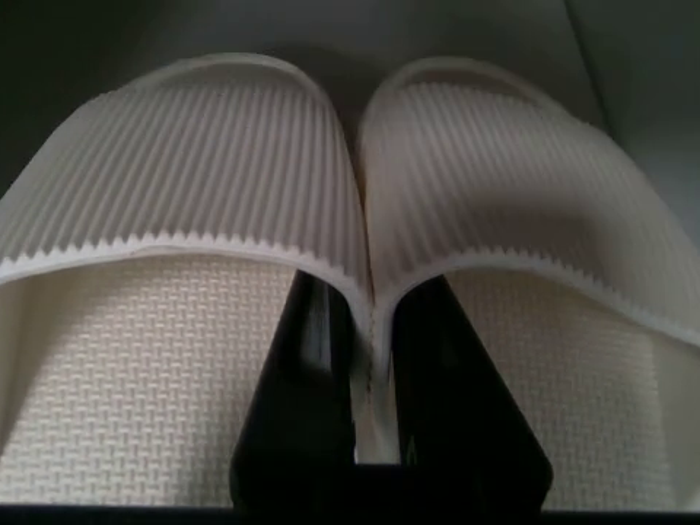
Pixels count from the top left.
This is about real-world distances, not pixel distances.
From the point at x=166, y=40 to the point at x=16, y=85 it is 8.9 cm.
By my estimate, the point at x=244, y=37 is 29.3 cm from the camera.
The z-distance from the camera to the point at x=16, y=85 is 26.0 cm.
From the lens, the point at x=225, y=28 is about 28.9 cm away.
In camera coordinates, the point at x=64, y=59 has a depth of 26.8 cm.
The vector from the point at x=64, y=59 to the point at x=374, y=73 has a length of 18.7 cm.
